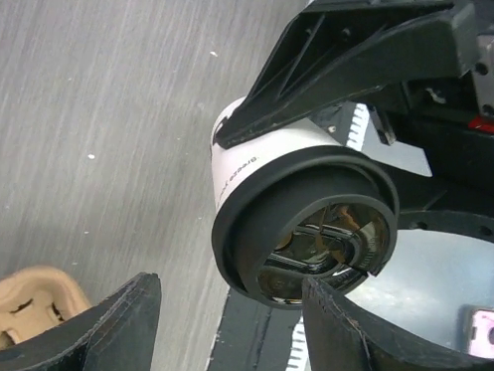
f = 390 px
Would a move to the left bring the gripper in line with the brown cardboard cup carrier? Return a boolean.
True

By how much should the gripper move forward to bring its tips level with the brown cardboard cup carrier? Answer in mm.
103 millimetres.

